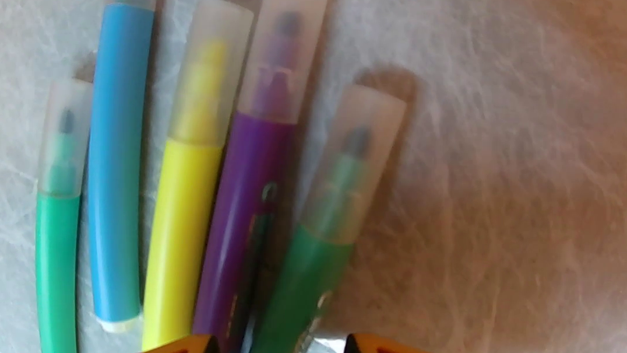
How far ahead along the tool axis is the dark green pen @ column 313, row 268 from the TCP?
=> The forward offset of the dark green pen @ column 313, row 268 from the gripper's fingertips along the gripper's axis is 1.1 centimeters.
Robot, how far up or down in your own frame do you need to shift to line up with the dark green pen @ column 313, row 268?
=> In the end effector frame, the vertical misalignment between the approach axis and the dark green pen @ column 313, row 268 is 1.5 centimeters up.
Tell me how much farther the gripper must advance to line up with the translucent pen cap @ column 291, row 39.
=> The forward distance from the fingertips along the tool axis to the translucent pen cap @ column 291, row 39 is 4.1 centimeters.
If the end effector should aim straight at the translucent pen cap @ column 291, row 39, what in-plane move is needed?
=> To face the translucent pen cap @ column 291, row 39 head-on, the hand should translate 0.3 centimeters to the right and 6.4 centimeters up.
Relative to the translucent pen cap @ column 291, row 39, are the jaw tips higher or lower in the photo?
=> In the photo, the jaw tips appear lower than the translucent pen cap @ column 291, row 39.
